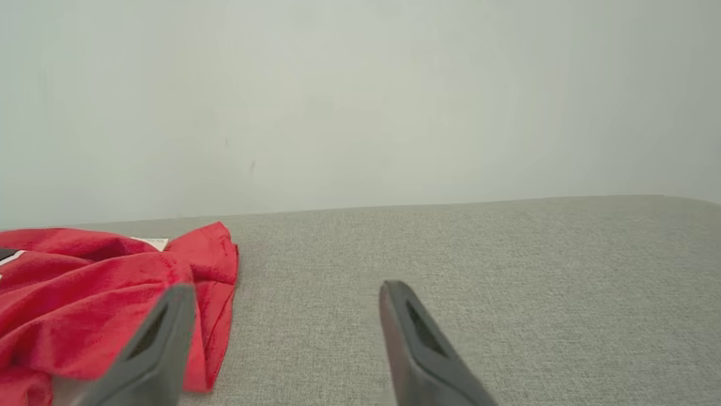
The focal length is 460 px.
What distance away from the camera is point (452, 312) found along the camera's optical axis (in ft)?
0.934

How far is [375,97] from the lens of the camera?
611mm

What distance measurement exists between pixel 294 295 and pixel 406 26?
0.398 metres

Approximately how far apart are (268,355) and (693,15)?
0.614m

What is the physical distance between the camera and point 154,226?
1.463 feet

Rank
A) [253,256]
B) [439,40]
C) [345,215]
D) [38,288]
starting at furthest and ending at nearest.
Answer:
[439,40] > [345,215] > [253,256] > [38,288]

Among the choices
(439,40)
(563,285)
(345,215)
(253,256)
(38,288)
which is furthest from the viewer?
(439,40)

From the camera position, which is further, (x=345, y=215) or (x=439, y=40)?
(x=439, y=40)

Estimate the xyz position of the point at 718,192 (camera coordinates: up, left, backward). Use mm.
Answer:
(11, -462, -654)

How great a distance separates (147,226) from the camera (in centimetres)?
44.8

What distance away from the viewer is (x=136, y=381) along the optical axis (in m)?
0.073

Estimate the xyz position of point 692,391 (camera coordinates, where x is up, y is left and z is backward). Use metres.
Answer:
(-0.092, -0.163, -0.230)

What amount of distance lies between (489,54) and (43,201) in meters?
0.641

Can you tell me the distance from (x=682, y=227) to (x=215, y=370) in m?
0.392

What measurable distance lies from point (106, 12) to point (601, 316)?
0.613 m

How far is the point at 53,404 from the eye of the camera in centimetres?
20.5

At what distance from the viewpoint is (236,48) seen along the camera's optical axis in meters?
0.589

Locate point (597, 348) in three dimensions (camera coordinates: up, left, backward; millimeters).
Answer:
(-79, -130, -258)

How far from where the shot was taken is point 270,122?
617mm

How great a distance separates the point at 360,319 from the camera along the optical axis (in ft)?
0.916

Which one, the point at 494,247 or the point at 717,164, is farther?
the point at 717,164

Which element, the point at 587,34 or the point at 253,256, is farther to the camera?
the point at 587,34

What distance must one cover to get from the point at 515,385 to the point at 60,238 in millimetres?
296
